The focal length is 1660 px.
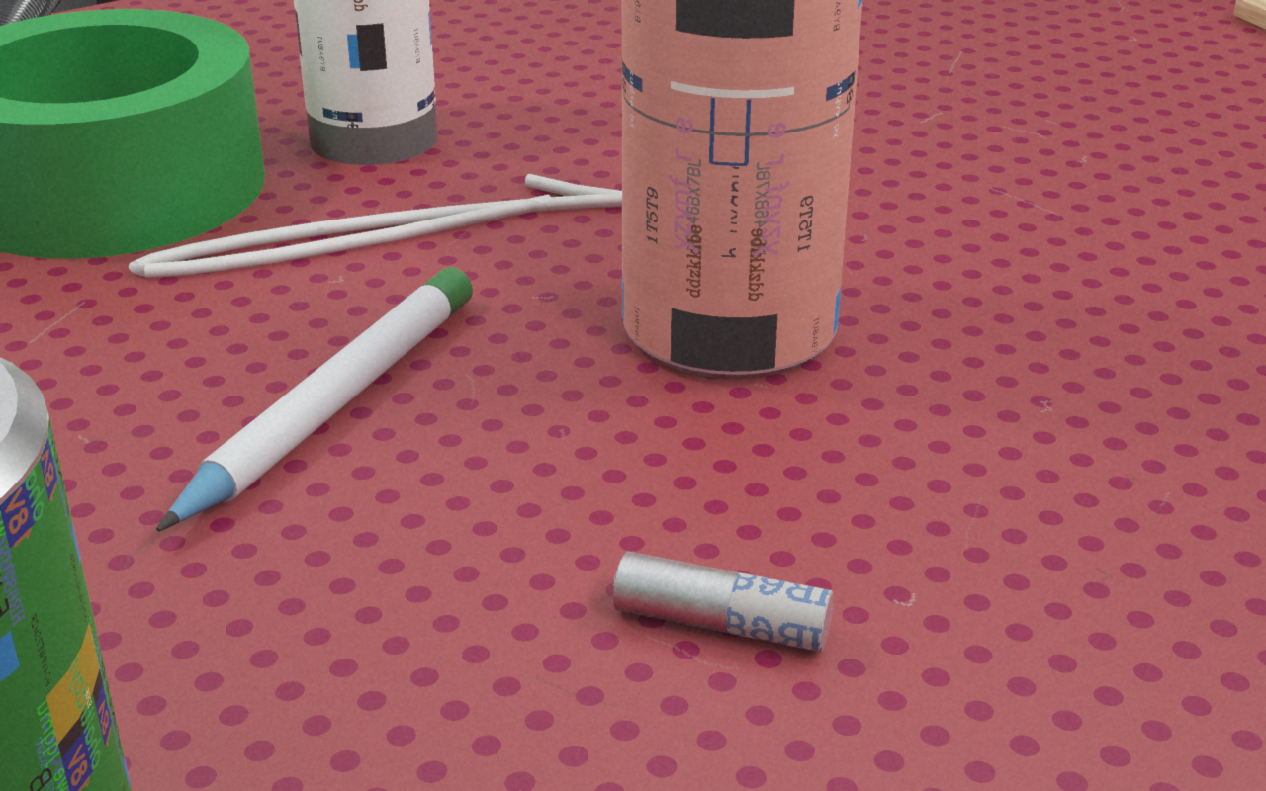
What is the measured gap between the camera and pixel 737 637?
1.277ft

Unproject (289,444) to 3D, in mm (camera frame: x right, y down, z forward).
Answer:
(-93, 13, 447)

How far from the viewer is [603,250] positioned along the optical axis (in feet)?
1.832

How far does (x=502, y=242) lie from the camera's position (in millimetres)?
563

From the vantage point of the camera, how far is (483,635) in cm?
39.0

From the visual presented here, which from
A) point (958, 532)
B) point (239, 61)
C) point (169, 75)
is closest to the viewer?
point (958, 532)

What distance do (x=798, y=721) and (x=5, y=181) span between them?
32.9 cm

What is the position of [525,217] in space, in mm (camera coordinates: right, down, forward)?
(-38, -62, 580)

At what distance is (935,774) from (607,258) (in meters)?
0.249

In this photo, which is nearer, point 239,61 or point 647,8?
point 647,8

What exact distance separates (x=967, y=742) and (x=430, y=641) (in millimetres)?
124

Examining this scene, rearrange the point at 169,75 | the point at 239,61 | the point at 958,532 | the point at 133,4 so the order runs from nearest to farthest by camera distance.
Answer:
the point at 958,532 → the point at 239,61 → the point at 169,75 → the point at 133,4

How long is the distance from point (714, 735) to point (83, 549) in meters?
0.170

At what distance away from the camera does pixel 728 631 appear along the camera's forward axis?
0.386 m

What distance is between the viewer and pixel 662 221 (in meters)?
0.466

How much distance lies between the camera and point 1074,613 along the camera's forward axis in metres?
0.397

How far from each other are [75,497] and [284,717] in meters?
0.109

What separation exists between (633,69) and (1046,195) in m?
0.207

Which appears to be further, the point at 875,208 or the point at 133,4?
the point at 133,4

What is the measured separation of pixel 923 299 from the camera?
0.530 metres

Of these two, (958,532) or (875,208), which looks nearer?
(958,532)

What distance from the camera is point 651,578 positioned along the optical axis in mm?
387

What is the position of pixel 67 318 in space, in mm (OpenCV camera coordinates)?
(-176, -24, 518)
